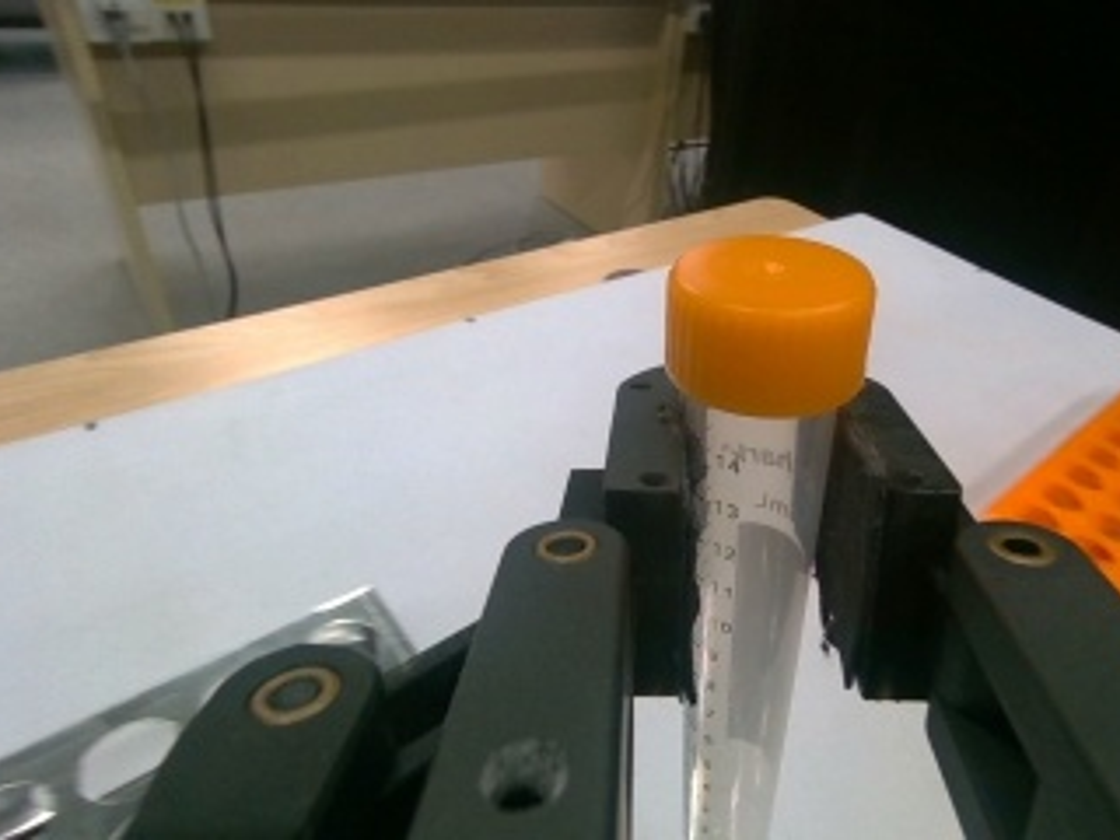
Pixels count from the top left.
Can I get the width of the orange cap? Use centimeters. 2.2 centimetres
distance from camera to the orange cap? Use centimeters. Depth: 8.3 centimetres.
